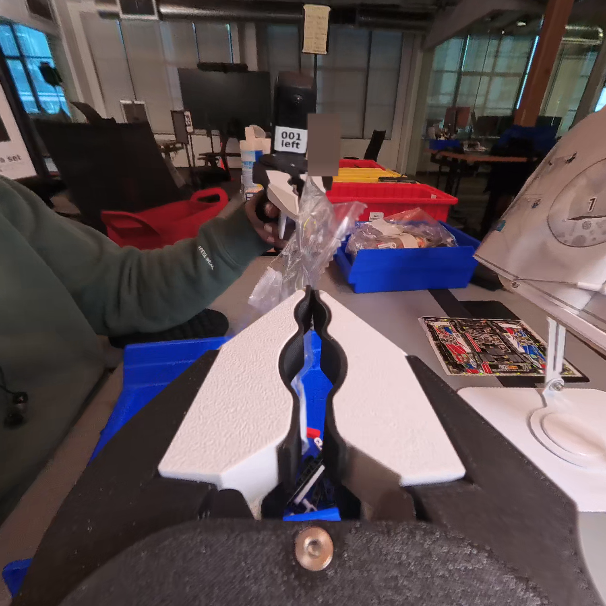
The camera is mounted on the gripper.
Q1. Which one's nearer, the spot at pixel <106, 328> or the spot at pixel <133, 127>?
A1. the spot at pixel <106, 328>

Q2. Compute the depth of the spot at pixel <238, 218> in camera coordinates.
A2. 46.4 cm

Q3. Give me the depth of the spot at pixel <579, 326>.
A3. 28.1 cm

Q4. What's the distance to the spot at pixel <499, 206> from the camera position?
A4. 337.3 cm

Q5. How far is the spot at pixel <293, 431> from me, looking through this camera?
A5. 7.1 cm

